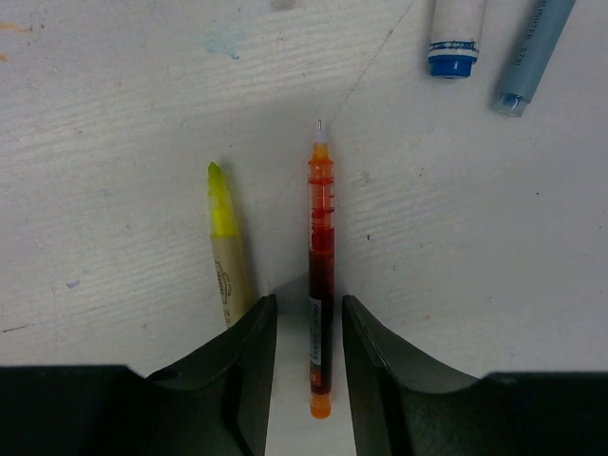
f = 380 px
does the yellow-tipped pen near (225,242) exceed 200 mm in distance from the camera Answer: No
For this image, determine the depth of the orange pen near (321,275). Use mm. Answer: 141 mm
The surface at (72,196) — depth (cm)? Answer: 13 cm
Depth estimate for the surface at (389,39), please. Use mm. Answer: 125 mm
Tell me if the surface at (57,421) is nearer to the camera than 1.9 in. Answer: Yes
